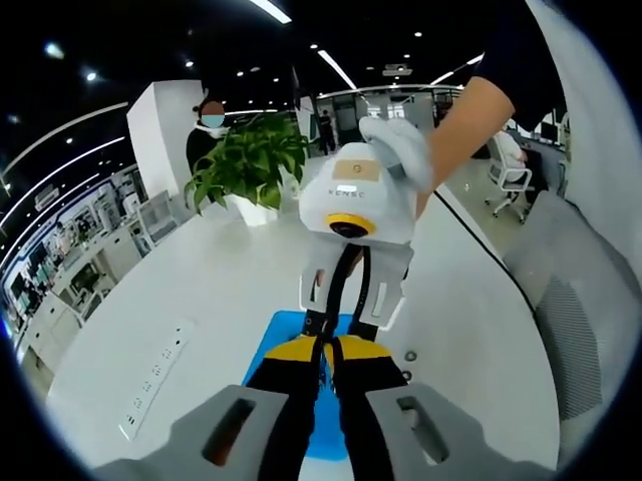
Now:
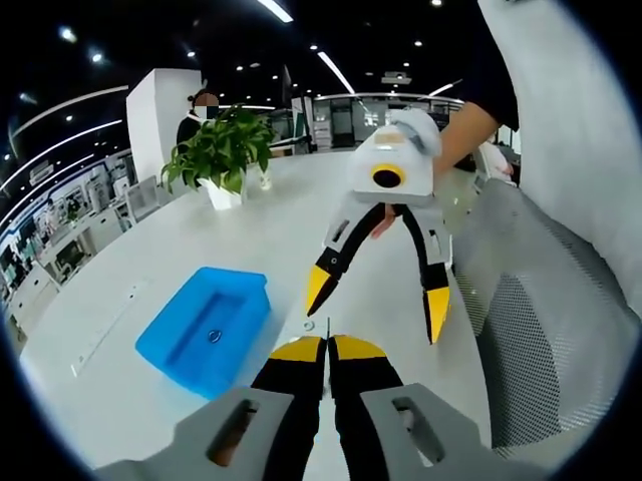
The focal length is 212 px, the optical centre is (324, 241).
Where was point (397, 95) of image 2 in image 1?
[399, 87]
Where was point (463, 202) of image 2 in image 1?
[478, 189]
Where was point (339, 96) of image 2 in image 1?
[341, 93]
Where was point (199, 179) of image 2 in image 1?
[228, 196]
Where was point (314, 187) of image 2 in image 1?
hidden
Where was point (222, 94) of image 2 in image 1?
[224, 101]
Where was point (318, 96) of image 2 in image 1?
[320, 95]
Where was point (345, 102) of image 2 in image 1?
[347, 98]
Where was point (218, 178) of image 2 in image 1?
[253, 194]
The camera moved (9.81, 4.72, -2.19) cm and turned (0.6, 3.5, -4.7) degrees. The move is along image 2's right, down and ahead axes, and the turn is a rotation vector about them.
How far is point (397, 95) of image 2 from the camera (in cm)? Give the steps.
In image 1: (399, 87)
Lens distortion: too large to triangulate
Depth ~ 453.3 cm
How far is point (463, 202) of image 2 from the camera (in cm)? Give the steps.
In image 1: (478, 189)
Lens distortion: too large to triangulate
Depth ~ 242.3 cm
